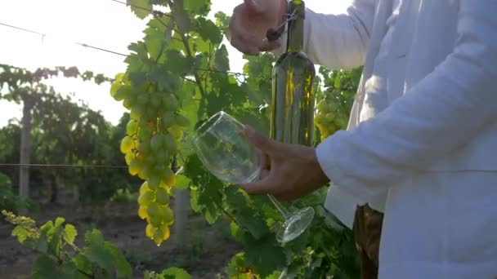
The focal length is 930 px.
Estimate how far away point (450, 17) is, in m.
1.12
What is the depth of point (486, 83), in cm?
105.6
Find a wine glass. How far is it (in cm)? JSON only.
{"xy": [242, 166], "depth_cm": 128.3}
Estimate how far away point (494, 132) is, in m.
1.09
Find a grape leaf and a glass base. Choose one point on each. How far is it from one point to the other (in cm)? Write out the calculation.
Grape leaf: pixel (97, 250), depth ≈ 168.8 cm
Glass base: pixel (295, 225), depth ≈ 136.1 cm
Offset in the image plane ≈ 35.3 cm
Depth offset = 168.8 - 136.1 = 32.7 cm
Total distance = sqrt(offset in the image plane^2 + depth offset^2) = sqrt(35.3^2 + 32.7^2) = 48.1 cm
